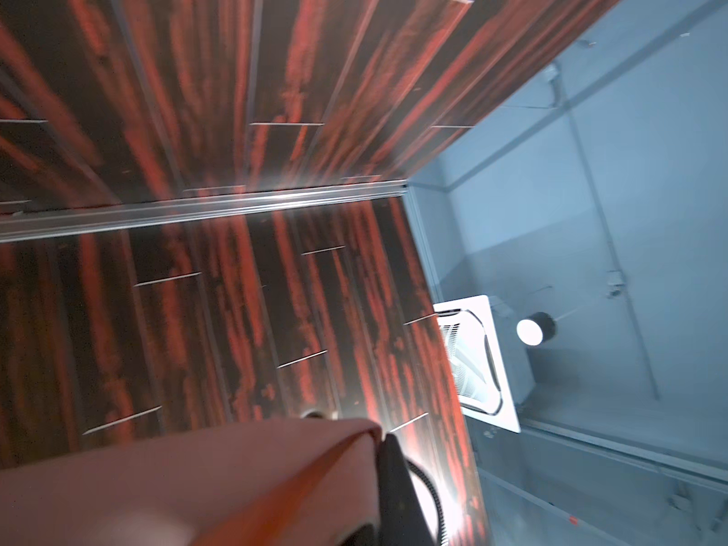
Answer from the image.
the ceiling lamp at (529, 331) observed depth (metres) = 1.9
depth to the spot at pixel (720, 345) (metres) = 1.8
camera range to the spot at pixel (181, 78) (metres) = 0.4
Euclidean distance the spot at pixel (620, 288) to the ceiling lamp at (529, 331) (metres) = 1.0
